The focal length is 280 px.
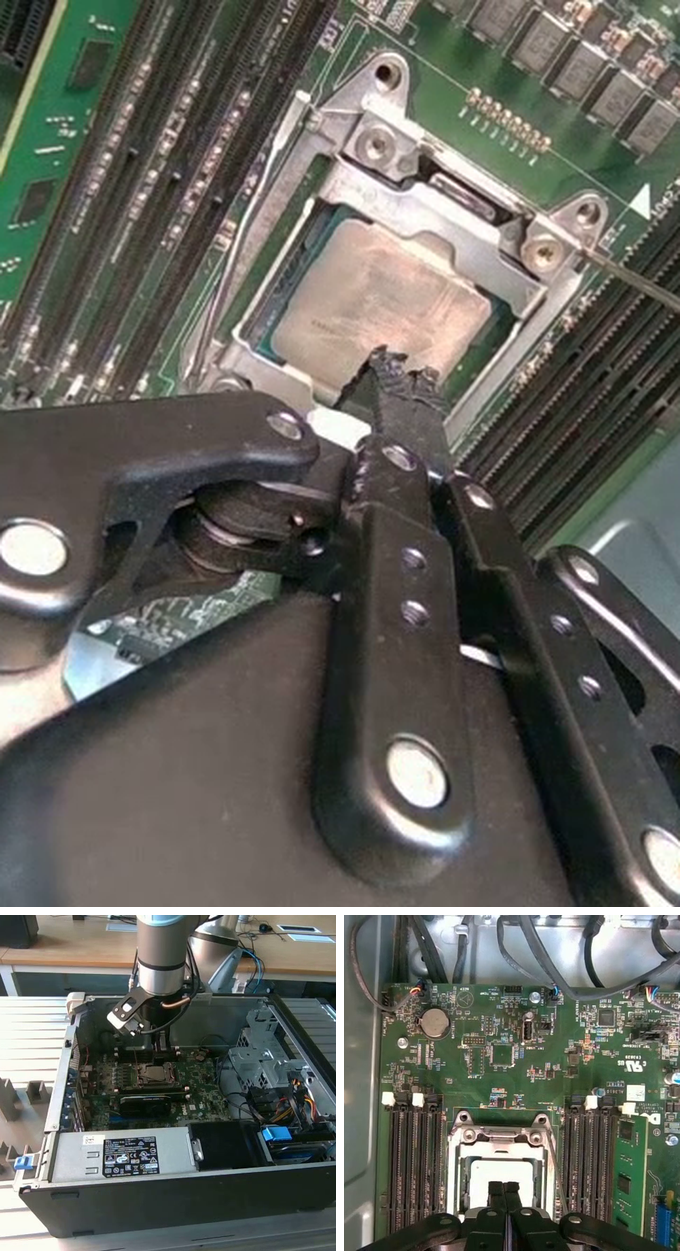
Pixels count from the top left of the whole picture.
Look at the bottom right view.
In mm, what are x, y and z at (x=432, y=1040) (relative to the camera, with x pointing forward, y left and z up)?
(198, 58, 31)

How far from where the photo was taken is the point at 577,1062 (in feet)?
0.66

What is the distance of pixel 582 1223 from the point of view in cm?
10.7

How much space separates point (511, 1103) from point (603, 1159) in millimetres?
75

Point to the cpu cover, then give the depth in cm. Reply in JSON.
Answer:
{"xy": [501, 1137], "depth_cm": 19.3}

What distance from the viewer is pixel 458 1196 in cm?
19.3

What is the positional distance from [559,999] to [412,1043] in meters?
0.11

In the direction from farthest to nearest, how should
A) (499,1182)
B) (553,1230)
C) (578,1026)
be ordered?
(578,1026) → (499,1182) → (553,1230)

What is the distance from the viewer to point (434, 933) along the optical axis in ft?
0.71

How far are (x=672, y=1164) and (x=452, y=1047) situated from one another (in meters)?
0.18

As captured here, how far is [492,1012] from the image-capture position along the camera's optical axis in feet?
0.66

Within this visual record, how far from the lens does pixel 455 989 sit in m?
0.20

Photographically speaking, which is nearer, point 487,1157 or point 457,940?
point 487,1157

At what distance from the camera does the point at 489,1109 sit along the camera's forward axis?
0.652ft

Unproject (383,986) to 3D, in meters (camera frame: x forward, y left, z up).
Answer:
(0.195, 0.094, 0.070)

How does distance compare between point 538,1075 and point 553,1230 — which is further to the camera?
point 538,1075

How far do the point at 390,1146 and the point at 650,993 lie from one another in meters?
0.20

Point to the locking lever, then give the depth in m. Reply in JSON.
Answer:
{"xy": [558, 1174], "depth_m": 0.198}

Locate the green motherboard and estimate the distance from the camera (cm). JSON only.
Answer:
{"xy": [498, 1054], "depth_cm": 20.0}

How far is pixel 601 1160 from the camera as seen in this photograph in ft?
0.65

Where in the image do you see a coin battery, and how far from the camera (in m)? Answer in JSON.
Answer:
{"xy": [436, 1024], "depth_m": 0.192}
